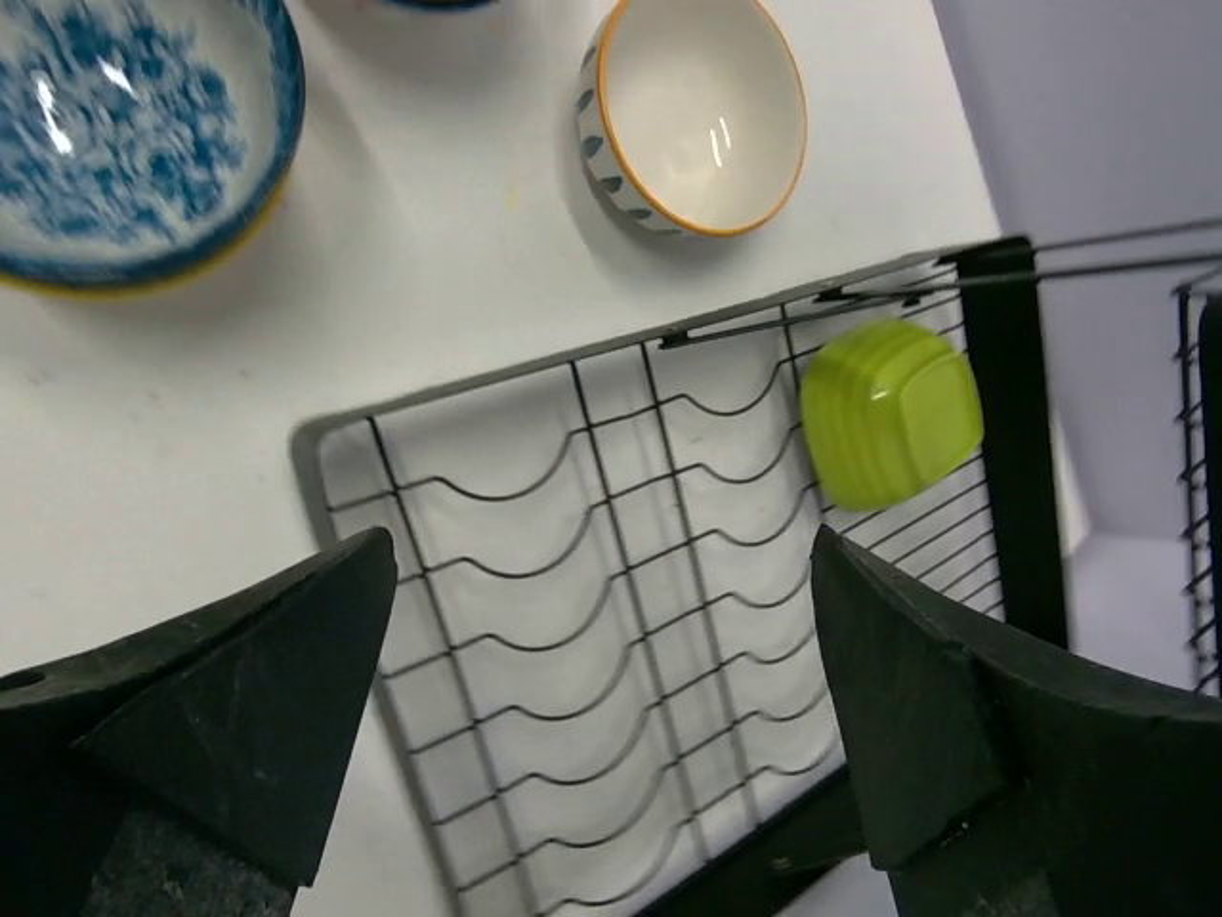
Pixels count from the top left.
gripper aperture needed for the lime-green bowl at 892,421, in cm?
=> Approx. 9.5 centimeters
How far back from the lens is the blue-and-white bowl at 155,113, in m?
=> Approx. 0.241 meters
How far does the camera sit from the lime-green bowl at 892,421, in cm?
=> Approx. 38.2 centimeters
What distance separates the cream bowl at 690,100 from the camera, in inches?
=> Approx. 14.4 inches
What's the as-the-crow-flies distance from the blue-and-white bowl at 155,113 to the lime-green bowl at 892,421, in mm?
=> Approx. 335 millimeters
